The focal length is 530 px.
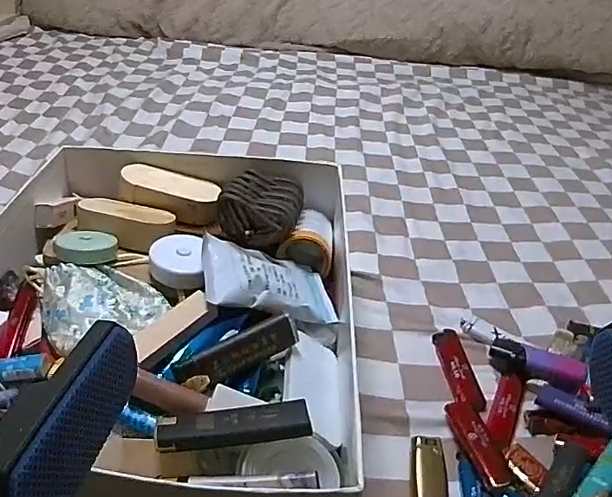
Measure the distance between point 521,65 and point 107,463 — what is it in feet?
3.590

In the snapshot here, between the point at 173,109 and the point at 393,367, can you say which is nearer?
the point at 393,367

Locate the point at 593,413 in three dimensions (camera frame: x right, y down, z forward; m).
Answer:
(0.211, 0.133, 0.351)

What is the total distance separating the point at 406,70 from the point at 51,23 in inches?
31.87

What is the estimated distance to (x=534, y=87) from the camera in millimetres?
996

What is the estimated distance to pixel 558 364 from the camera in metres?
0.393

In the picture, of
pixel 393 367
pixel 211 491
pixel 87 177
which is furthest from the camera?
pixel 87 177

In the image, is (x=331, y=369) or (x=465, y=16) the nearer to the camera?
(x=331, y=369)

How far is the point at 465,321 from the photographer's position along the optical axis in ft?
1.496

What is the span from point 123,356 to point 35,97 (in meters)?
0.836

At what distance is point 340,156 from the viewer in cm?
71.3

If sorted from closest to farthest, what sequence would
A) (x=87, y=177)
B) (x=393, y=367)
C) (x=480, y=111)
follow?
(x=393, y=367), (x=87, y=177), (x=480, y=111)

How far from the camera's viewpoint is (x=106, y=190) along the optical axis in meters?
0.476

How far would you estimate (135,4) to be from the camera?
1041 millimetres

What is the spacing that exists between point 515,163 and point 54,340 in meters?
0.652

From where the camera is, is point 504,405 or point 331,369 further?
point 504,405

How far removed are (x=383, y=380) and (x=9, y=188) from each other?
1.631 feet

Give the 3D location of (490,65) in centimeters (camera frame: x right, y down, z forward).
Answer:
(39.7, -39.3, 106.3)

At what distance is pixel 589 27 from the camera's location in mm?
971

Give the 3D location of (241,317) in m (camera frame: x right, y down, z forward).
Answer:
(-0.043, 0.046, 0.350)

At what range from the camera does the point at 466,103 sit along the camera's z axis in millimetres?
915

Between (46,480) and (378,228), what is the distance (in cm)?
52.2

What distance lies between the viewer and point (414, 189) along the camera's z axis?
2.149 feet
